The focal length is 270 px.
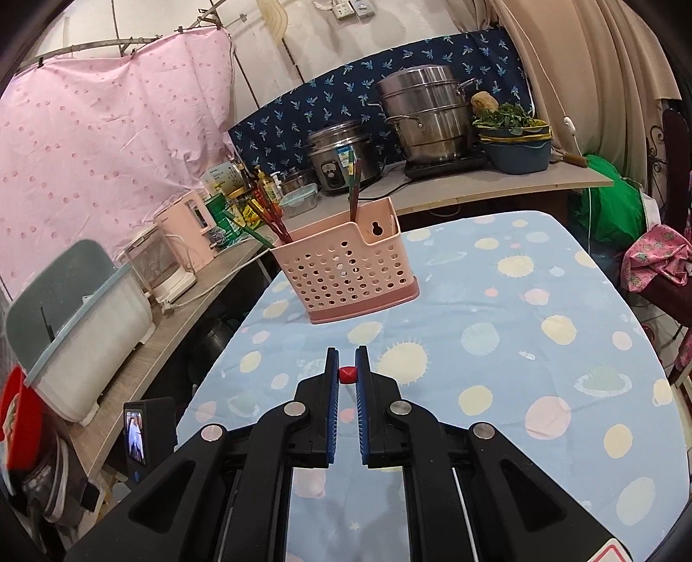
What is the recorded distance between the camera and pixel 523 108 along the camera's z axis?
0.697 m

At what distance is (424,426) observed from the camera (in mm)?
65

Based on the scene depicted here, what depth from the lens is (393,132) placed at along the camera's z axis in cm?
104.5

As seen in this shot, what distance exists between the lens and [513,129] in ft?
1.614

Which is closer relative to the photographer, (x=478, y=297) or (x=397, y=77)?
(x=478, y=297)

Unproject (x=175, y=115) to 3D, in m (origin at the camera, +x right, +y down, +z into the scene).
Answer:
(-0.784, -0.794, 0.830)

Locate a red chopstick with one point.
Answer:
[347, 374]

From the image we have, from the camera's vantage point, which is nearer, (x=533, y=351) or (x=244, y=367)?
(x=533, y=351)

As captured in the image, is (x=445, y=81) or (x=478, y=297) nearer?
(x=478, y=297)

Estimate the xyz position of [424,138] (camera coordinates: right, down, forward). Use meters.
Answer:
(0.235, -0.467, 0.705)

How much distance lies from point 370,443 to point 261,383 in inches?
13.88

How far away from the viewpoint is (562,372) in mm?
202

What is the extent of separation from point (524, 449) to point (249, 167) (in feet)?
5.054

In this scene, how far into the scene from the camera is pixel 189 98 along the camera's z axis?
0.837 meters

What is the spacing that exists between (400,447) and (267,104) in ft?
4.640

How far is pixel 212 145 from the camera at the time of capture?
1.059 metres

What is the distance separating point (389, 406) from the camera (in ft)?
0.247

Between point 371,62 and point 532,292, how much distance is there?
111.1cm
